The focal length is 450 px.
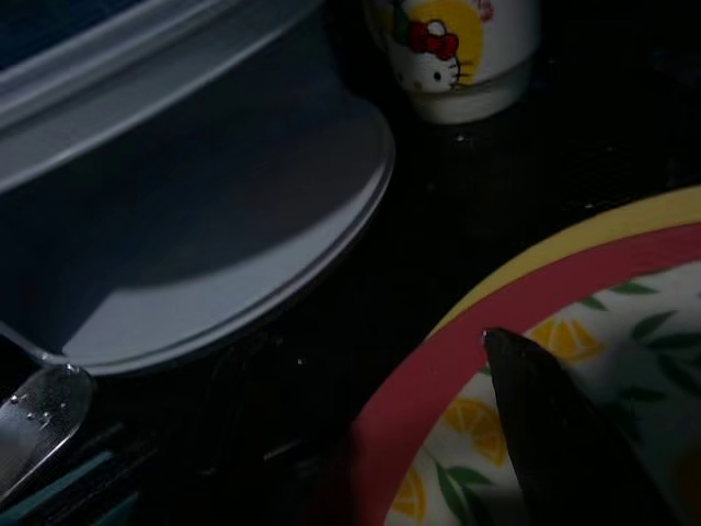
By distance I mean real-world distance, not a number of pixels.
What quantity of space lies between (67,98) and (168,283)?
105mm

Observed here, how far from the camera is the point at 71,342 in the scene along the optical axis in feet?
0.605

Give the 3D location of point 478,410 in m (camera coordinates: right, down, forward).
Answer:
(0.028, 0.032, 0.098)

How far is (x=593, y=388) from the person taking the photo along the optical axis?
9.4 centimetres

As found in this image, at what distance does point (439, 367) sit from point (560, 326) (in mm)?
30

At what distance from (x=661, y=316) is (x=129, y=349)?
170 mm

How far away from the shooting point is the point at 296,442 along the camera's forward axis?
13.1 cm

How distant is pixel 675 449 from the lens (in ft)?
0.276

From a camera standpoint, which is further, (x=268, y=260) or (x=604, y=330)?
(x=268, y=260)

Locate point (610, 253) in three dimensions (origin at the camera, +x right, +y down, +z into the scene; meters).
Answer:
(0.061, -0.002, 0.105)

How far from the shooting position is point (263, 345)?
0.301ft

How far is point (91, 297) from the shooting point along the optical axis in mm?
204

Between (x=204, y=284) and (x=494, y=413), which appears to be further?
(x=204, y=284)

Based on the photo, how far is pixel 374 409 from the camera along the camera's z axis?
106 millimetres

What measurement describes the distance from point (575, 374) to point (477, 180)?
111 millimetres

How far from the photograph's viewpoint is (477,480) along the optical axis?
0.092m

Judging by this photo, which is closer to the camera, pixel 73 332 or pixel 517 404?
pixel 517 404
